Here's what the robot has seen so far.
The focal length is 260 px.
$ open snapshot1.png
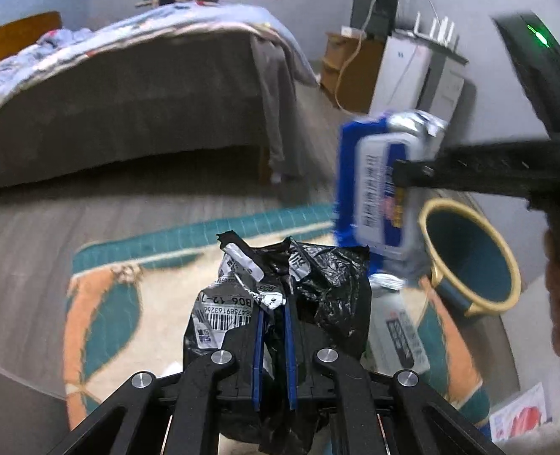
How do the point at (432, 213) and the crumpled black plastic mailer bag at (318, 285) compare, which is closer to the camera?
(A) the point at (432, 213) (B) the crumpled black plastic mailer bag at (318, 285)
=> B
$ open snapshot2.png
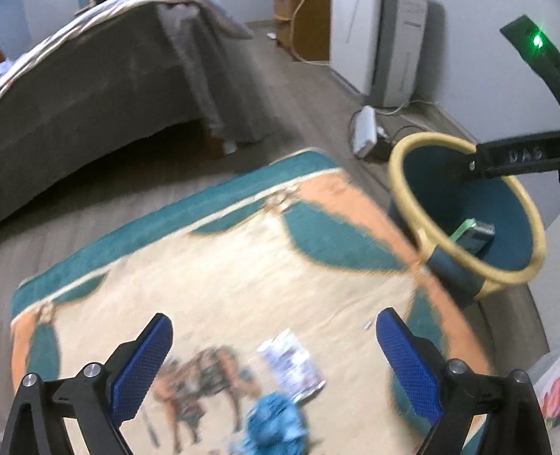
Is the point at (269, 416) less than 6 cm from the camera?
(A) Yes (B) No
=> B
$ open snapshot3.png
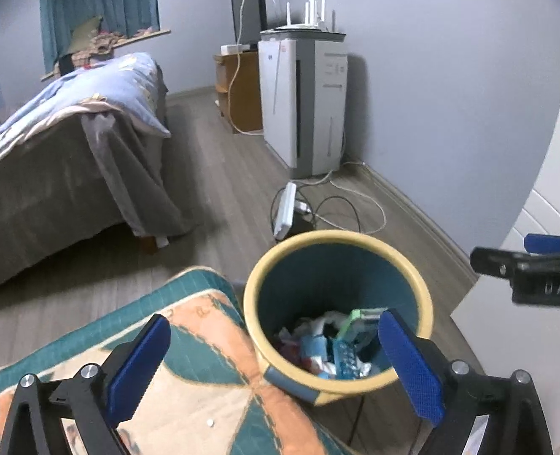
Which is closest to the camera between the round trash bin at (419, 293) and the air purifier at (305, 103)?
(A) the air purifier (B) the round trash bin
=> B
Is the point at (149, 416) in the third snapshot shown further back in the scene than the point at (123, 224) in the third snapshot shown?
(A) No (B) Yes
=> A
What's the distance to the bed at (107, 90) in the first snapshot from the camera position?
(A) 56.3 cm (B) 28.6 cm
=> A
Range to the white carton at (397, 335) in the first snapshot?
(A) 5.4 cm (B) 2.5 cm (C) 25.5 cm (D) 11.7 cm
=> C
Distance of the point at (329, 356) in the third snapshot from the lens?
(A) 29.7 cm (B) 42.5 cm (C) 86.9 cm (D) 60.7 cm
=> B
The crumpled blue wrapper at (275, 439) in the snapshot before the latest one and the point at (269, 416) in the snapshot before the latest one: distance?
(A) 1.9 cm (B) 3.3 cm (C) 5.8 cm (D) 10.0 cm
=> A
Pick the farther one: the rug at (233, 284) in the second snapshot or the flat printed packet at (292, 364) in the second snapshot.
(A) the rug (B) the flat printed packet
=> A
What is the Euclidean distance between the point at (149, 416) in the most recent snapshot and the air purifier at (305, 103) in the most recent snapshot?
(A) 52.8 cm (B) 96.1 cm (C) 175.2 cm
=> B
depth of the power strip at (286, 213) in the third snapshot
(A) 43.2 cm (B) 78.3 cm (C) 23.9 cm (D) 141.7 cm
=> B
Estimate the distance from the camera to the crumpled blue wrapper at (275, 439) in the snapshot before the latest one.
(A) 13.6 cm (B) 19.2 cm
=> A
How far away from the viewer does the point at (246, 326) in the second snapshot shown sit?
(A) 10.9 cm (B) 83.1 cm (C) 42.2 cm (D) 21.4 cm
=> D
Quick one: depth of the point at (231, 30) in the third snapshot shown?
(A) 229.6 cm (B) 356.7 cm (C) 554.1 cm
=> A
